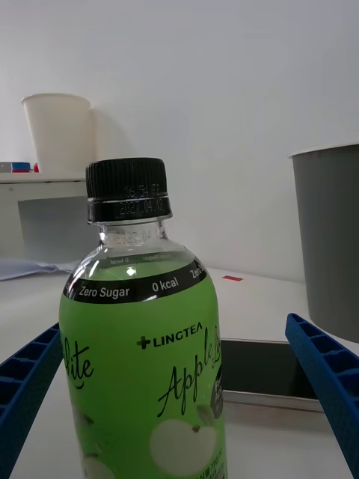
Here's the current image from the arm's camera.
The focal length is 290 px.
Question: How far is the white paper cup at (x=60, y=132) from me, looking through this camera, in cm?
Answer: ~85.5 centimeters

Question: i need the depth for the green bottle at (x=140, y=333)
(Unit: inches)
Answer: ~3.6 inches

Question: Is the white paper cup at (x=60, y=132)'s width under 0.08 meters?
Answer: no

